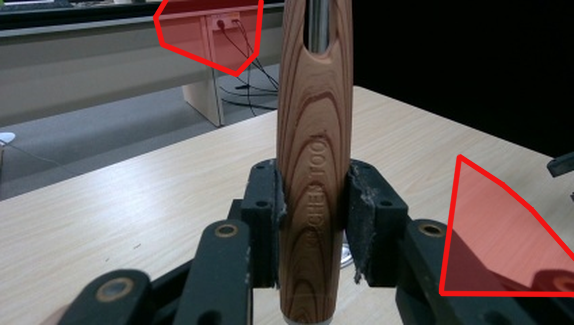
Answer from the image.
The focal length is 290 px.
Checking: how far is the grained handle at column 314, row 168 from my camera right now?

9.2 cm.

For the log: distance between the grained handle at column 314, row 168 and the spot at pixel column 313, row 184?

0.5 cm.

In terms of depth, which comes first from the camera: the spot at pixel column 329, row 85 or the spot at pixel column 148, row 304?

The spot at pixel column 148, row 304.

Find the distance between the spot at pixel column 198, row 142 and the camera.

55.8 cm.

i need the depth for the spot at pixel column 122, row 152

175.5 cm.

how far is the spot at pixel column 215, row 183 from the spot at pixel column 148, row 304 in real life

40.9 cm.

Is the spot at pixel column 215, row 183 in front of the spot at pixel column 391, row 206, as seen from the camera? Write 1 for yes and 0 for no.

0

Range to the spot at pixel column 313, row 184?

9.3 cm.

